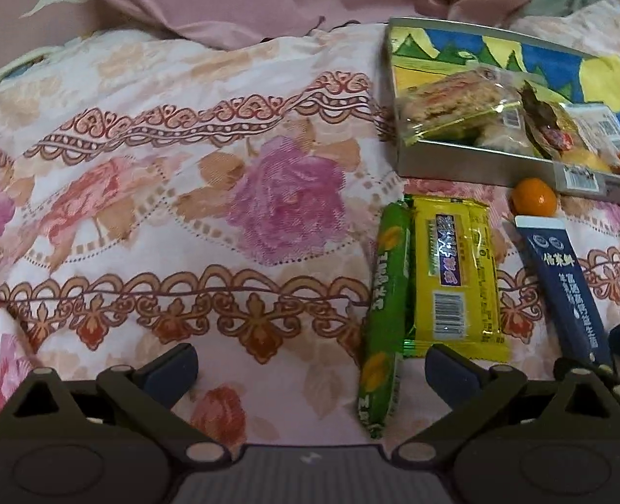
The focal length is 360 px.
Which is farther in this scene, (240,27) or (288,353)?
(240,27)

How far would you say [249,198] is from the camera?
216mm

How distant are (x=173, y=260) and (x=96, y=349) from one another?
6.8 centimetres

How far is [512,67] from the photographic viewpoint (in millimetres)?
346

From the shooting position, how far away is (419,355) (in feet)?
0.540

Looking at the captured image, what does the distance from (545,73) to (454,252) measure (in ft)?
1.108

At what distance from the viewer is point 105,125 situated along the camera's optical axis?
0.278 meters

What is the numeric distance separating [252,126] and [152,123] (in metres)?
0.095

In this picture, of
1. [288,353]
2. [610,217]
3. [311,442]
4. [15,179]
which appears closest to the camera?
[311,442]

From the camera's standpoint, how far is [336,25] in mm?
506

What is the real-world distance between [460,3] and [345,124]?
48.0cm

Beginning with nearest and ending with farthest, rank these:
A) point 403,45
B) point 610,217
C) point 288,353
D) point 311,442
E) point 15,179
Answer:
point 311,442, point 288,353, point 610,217, point 15,179, point 403,45

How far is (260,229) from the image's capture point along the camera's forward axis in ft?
0.672

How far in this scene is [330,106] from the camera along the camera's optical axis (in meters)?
0.257

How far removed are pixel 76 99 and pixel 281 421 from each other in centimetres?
39.6

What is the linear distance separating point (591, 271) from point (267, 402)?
0.221 m

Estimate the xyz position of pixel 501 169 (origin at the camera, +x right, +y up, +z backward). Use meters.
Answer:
(0.136, 0.059, -0.227)

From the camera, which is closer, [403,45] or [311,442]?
[311,442]

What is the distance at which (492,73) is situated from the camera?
0.926 ft

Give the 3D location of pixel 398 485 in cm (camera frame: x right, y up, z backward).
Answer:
(1.5, -3.9, -4.9)

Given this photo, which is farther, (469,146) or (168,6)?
(168,6)

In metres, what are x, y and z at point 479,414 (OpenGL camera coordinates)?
(0.038, -0.036, -0.068)

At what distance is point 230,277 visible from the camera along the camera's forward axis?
19.0 centimetres
